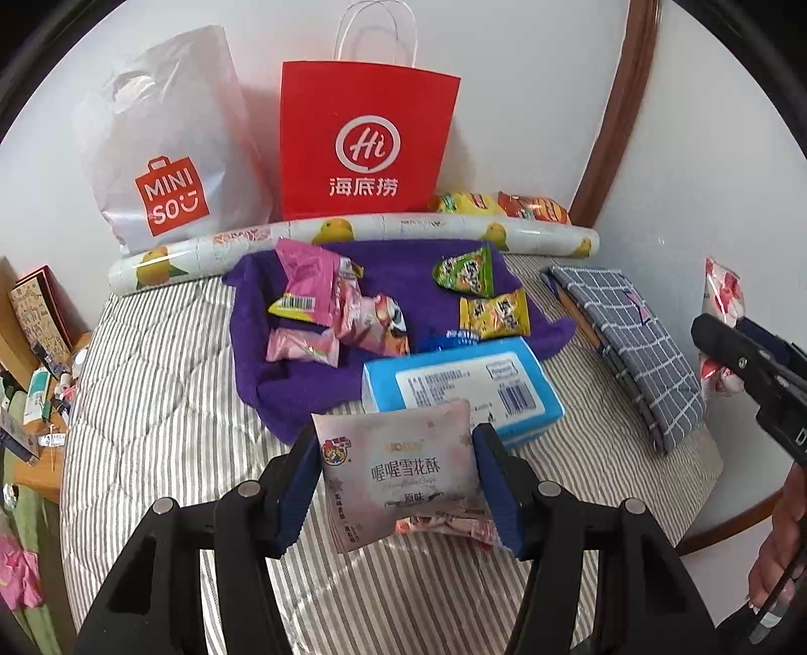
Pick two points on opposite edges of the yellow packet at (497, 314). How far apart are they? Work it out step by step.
True span ≈ 8.2 cm
Edges: (459, 319), (528, 311)
Span in pixels = √((528 − 459)² + (319 − 311)²) = 69 px
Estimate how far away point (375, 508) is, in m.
0.09
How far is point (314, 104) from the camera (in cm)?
26.9
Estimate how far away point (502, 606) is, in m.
0.17
